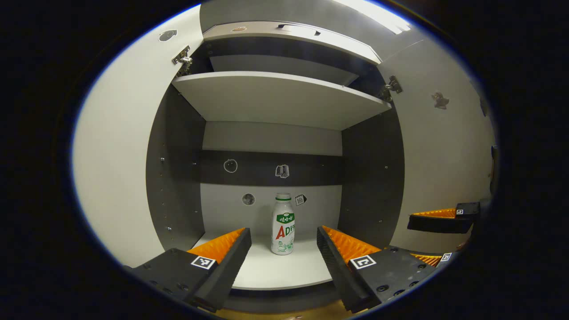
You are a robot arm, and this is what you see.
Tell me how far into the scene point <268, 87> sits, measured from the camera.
24.5 cm.
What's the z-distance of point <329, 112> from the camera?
34.9 cm.
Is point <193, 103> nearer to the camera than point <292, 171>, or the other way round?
Point <193, 103>.
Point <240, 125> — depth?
43.5 cm.
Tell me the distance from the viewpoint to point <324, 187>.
47.0 cm.
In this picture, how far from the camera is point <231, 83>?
22.1 cm.
